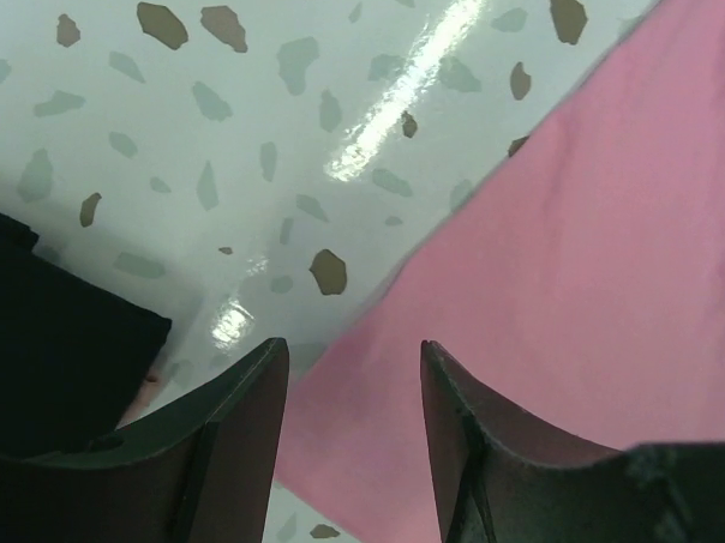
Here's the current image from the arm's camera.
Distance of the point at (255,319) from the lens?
19.2 centimeters.

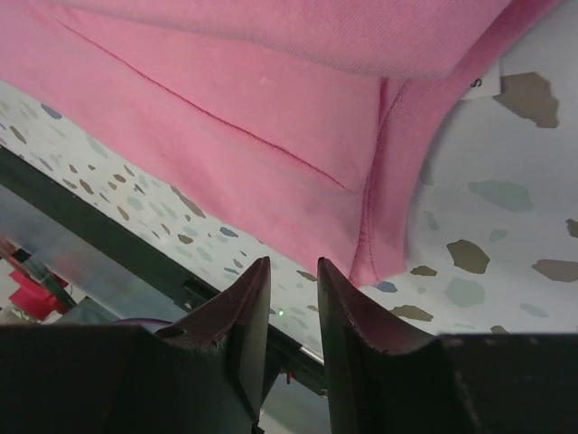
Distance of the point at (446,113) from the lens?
10.7 centimeters.

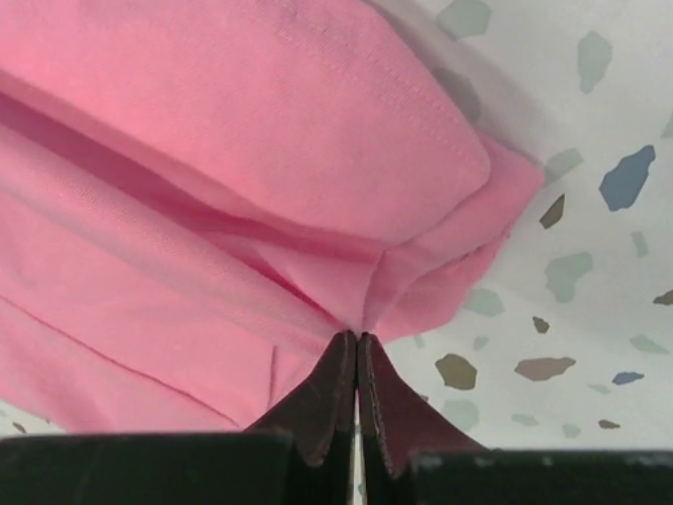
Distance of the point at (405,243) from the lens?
17.9 centimeters.

